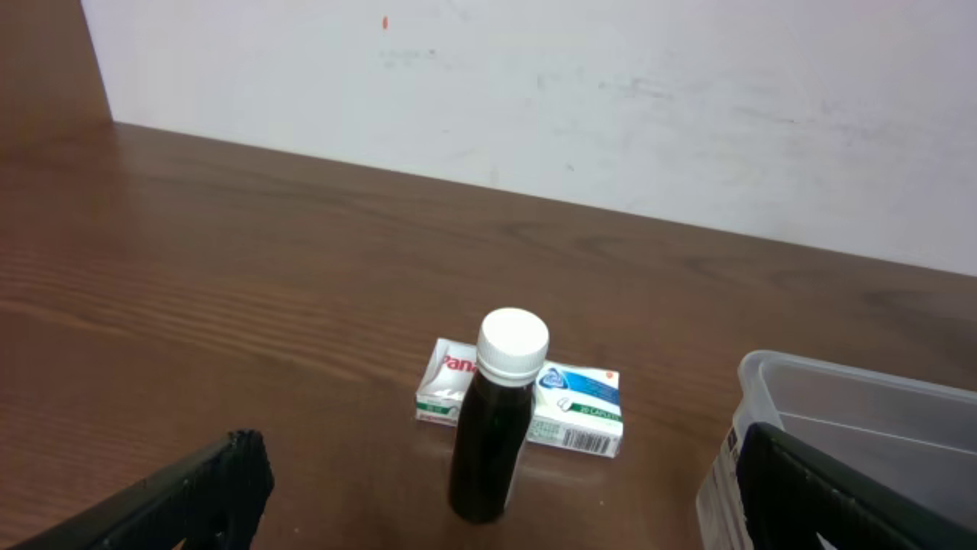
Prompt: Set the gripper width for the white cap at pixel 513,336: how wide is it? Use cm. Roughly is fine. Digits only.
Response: 3

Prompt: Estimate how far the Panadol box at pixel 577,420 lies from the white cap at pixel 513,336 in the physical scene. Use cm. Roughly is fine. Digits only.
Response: 10

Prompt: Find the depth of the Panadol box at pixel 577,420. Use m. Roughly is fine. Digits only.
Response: 0.28

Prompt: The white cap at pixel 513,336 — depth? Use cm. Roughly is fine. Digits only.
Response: 21

